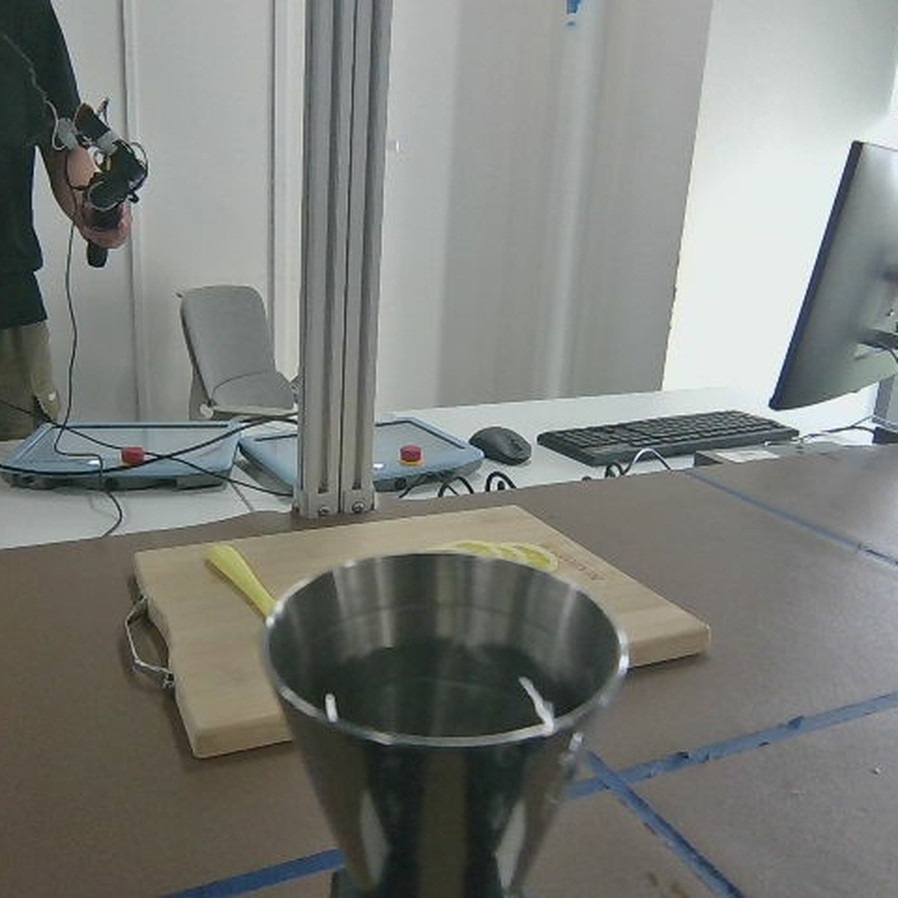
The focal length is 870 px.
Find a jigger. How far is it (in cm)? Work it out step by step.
Pixel: (431, 796)
Edge pixels: (289, 724), (588, 724)
Size in the image = 588 − 289 = 299 px
Actual size ≈ 6.0 cm
Depth = focal length × actual size / size in the image = 870 × 6.0 / 299 = 17.5 cm
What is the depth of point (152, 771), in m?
0.429
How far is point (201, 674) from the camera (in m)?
0.484
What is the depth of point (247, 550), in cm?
64.3
